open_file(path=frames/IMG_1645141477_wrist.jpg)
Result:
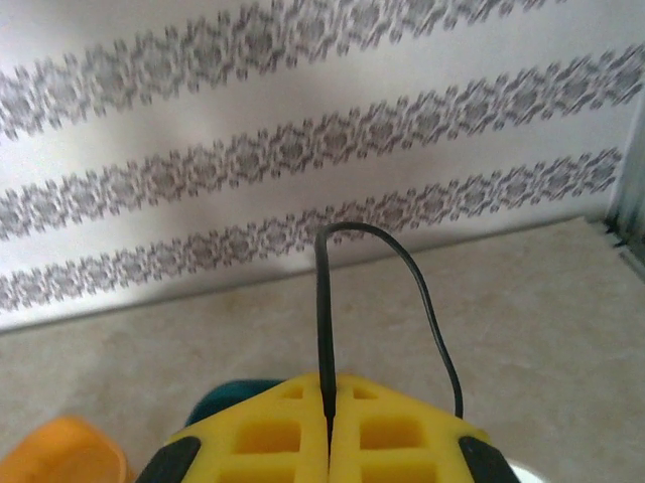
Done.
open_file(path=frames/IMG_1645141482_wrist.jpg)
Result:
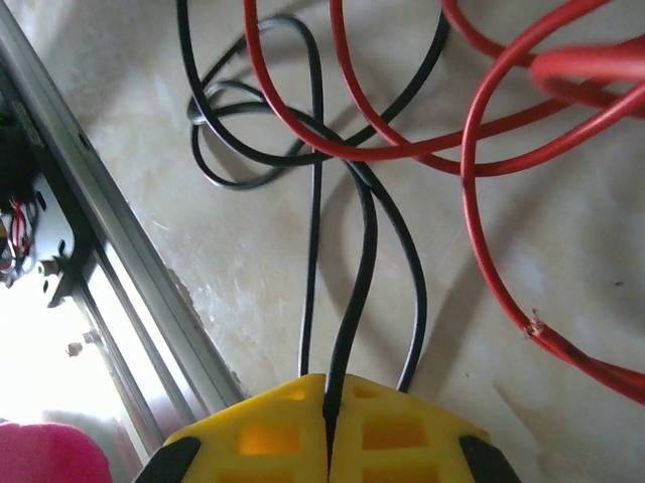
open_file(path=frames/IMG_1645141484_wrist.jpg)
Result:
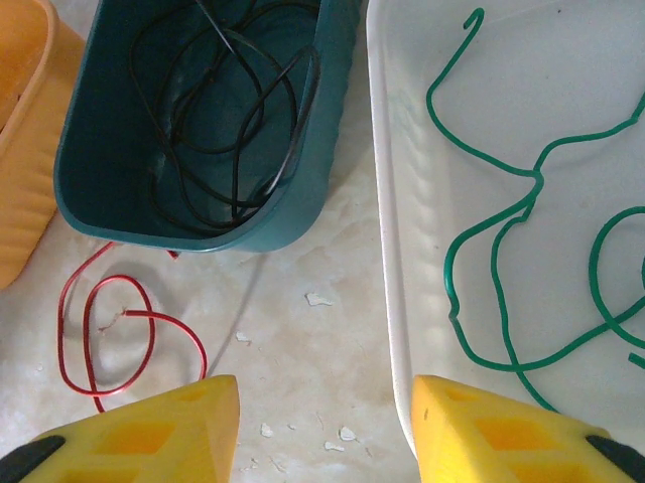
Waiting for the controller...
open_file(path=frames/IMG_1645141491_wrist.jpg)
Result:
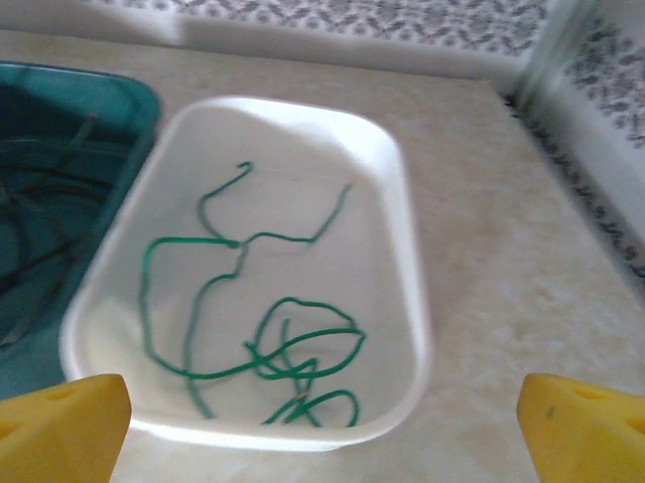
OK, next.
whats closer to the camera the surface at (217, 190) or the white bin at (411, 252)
The white bin at (411, 252)
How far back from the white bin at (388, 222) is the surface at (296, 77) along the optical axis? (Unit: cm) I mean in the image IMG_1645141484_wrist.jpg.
10.7 cm
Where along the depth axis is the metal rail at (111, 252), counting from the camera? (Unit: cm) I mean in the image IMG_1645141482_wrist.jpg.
20.4 cm
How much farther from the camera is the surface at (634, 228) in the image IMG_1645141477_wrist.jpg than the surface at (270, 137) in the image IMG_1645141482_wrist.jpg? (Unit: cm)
42.5 cm
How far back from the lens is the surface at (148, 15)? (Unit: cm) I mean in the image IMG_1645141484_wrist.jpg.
27.1 cm
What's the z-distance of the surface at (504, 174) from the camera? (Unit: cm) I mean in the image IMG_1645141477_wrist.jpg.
55.1 cm
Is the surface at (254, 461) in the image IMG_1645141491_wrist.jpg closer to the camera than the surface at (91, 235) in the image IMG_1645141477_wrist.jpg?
Yes
